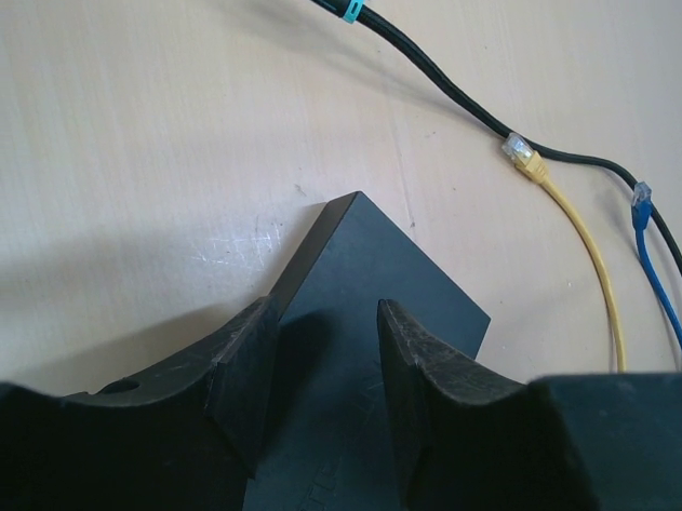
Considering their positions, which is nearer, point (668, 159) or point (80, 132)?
point (80, 132)

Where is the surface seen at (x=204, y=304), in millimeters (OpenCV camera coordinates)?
(-51, 18, 159)

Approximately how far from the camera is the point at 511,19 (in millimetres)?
286

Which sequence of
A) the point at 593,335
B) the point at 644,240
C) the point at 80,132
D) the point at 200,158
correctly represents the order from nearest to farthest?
the point at 80,132 < the point at 200,158 < the point at 593,335 < the point at 644,240

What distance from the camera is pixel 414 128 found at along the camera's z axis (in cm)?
22.6

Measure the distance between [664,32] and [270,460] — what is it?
55.7 centimetres

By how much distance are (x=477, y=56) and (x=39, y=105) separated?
233mm

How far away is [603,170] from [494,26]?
0.156 metres

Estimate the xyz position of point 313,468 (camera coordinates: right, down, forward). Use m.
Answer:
(-0.010, 0.077, 0.151)

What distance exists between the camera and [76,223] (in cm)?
13.8

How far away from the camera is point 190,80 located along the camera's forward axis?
16.2 cm

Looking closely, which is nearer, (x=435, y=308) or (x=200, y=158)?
(x=200, y=158)

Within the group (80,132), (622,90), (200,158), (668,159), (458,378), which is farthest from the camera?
(668,159)

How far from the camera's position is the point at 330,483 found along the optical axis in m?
0.154

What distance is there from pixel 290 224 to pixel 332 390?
0.070 metres

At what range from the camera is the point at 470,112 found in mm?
245

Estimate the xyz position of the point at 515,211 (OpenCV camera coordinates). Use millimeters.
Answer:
(112, -28, 270)

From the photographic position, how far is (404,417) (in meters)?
0.085

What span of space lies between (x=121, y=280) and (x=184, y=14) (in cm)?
10.4

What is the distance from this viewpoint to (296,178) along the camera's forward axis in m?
0.184

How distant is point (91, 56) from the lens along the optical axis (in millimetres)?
144
